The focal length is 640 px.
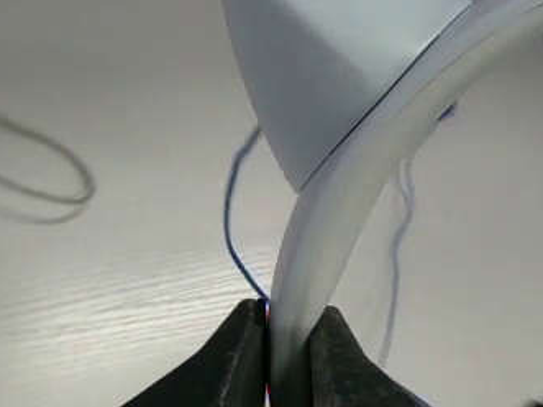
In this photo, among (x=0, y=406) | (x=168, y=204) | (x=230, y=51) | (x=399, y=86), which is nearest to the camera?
(x=399, y=86)

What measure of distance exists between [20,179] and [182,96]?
0.16m

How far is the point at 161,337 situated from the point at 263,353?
1.230 ft

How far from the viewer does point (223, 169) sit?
0.57 m

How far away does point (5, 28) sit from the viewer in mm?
539

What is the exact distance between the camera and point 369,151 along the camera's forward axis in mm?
115

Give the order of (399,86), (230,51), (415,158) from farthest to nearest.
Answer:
(415,158), (230,51), (399,86)

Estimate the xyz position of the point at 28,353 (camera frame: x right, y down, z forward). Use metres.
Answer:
(-0.167, 0.104, 0.446)

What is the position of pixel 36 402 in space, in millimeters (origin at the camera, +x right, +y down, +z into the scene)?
(-158, 135, 435)

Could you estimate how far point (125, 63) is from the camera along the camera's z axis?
1.878 feet

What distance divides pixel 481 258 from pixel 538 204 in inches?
4.92

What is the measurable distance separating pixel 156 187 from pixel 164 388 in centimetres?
45.1

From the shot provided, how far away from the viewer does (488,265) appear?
649 millimetres

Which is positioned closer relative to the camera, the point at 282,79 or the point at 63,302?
the point at 282,79

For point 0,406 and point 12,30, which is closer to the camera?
point 0,406

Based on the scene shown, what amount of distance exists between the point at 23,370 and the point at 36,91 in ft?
0.72

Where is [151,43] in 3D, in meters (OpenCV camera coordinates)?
(-0.106, -0.142, 0.592)

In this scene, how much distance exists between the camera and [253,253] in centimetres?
54.7

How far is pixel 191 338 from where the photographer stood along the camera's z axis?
0.50 metres

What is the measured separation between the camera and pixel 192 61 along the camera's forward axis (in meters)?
0.60

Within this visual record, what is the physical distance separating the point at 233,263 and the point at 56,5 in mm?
266

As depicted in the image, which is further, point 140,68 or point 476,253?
point 476,253

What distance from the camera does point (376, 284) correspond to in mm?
585
